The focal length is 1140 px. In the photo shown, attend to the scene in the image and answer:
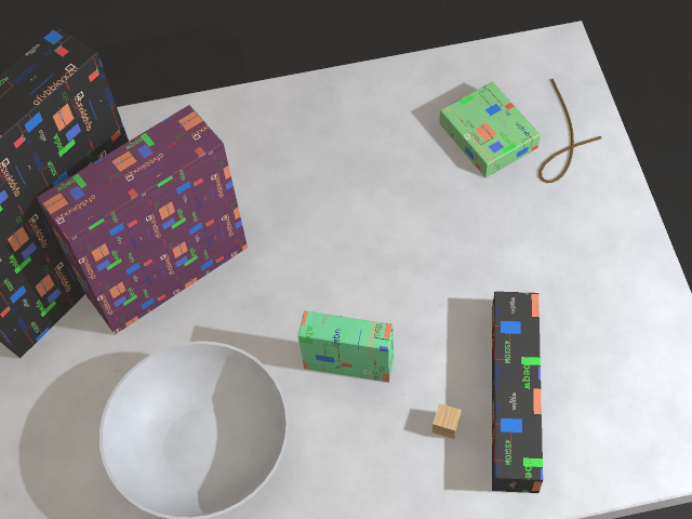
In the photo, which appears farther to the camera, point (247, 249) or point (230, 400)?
point (247, 249)

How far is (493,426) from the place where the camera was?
1106mm

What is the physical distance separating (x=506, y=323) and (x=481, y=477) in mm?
154

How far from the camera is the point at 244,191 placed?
1.282 meters

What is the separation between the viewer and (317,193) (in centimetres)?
127.7

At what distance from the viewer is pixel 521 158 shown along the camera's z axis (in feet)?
4.227

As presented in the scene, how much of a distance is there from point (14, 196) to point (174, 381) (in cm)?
24.8

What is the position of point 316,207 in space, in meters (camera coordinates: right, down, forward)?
(-0.033, -0.058, 1.268)

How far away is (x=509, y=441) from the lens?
108.1 cm

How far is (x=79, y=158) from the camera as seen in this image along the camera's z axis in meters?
1.081

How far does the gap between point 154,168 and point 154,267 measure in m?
0.130

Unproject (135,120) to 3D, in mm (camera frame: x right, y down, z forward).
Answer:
(-246, -162, 1338)

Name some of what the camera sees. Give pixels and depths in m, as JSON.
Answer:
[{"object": "cube", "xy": [447, 421], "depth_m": 1.112}, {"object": "box", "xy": [148, 217], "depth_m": 1.086}]

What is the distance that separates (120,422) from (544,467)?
414 millimetres

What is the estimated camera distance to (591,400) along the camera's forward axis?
1.140 metres

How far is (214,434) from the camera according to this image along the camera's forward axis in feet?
3.725

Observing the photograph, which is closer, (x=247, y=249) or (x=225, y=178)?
(x=225, y=178)
